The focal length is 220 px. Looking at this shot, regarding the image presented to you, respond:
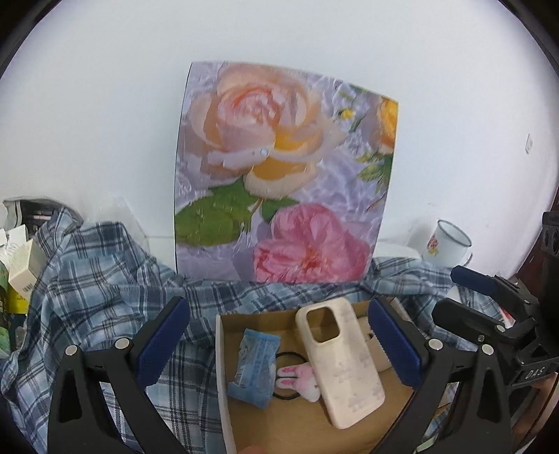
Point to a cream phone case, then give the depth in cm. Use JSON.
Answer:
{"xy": [344, 363], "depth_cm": 18.6}

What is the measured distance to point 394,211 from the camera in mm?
427

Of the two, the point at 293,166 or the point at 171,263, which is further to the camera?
the point at 171,263

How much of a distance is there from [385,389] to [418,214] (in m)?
0.41

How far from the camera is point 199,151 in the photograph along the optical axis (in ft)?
0.76

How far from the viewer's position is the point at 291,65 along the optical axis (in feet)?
0.77

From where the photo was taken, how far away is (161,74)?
202 millimetres

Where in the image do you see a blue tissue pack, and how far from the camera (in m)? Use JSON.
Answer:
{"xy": [257, 367], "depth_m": 0.170}

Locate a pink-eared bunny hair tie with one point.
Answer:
(300, 382)

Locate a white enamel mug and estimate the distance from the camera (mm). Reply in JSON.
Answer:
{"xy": [445, 244], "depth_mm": 365}

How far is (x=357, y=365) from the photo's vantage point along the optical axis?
188mm

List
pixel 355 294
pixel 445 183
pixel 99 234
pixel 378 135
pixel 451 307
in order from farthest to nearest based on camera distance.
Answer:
pixel 445 183
pixel 355 294
pixel 378 135
pixel 99 234
pixel 451 307

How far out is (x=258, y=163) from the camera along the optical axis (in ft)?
0.81

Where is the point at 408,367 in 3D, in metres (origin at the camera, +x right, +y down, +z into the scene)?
(0.052, 0.053, 0.062)

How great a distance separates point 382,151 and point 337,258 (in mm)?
171

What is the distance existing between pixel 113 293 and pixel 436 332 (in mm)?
457

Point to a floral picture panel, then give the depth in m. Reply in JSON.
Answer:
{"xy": [280, 175], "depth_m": 0.257}

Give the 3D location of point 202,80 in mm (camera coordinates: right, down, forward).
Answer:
(-94, -191, 200)

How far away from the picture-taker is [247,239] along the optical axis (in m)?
0.28

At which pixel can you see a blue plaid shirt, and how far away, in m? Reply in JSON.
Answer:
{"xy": [105, 290], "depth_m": 0.188}

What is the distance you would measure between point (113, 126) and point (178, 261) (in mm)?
238

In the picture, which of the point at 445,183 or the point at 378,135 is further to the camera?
the point at 445,183

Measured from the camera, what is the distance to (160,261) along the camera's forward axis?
283 millimetres
